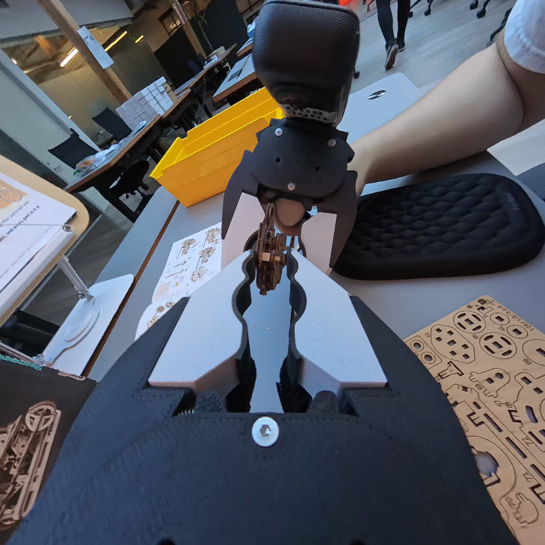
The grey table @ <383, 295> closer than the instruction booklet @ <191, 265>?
Yes.
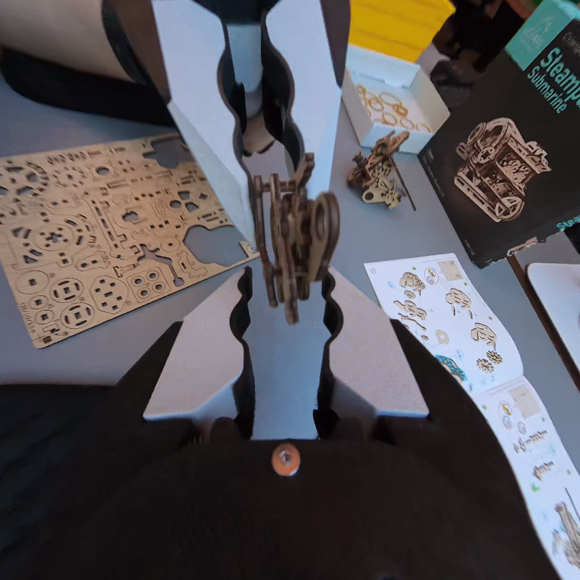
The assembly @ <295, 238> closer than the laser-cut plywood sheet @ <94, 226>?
Yes.
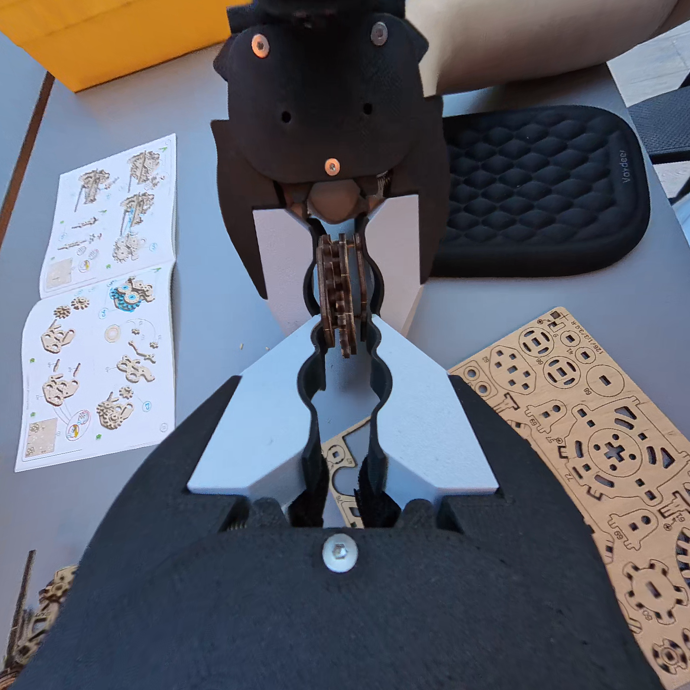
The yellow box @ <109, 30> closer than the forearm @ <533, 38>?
No.
